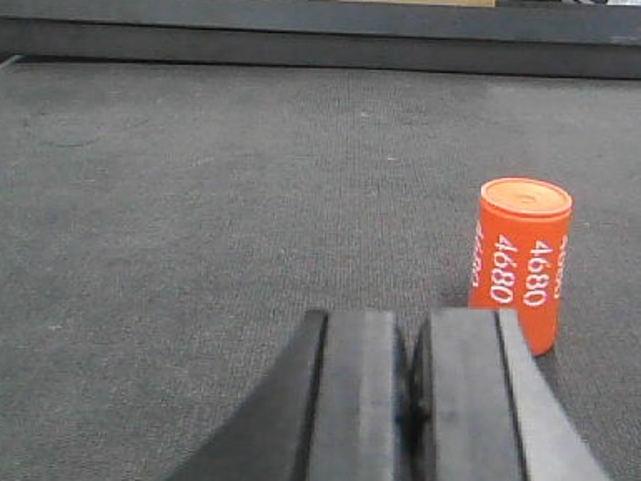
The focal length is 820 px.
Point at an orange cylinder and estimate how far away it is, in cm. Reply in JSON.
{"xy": [523, 225], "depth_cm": 39.0}
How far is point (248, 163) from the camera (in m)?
0.626
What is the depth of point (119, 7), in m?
0.855
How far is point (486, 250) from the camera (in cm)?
40.4
